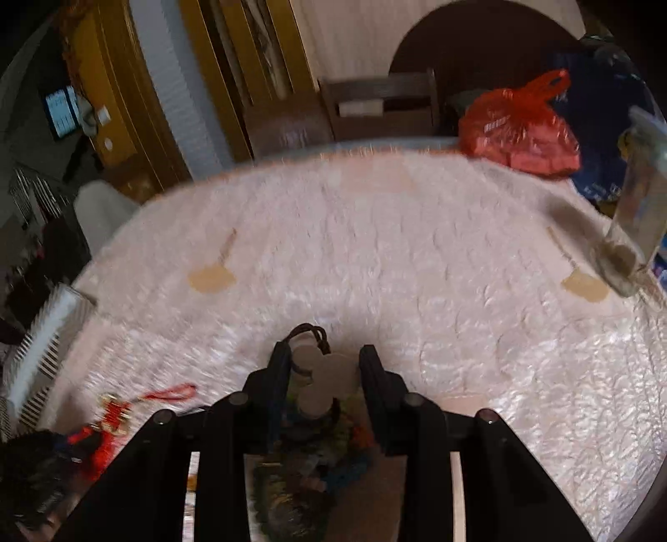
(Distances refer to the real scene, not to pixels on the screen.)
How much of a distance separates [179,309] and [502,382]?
11.18 inches

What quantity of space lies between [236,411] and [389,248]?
194 millimetres

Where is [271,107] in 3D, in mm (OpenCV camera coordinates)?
(-192, -681, 794)

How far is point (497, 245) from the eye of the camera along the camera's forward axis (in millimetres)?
197

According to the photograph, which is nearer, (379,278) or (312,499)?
(312,499)

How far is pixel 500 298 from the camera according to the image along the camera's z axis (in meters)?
0.161

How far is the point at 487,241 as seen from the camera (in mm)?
204

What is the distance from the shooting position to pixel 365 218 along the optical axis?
10.55 inches

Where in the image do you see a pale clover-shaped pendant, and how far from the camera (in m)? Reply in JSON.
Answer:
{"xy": [327, 382], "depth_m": 0.108}

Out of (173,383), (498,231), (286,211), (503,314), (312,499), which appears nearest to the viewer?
(312,499)

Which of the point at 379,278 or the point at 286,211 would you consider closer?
the point at 379,278

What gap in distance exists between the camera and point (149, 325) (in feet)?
0.749

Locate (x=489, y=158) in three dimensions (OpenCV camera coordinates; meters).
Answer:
(0.266, -0.202, 0.304)

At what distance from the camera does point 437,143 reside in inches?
16.24

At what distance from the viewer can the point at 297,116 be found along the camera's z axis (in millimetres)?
796

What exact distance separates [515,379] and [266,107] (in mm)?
1064

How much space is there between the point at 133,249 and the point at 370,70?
103.0 centimetres

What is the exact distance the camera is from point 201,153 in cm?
98.8
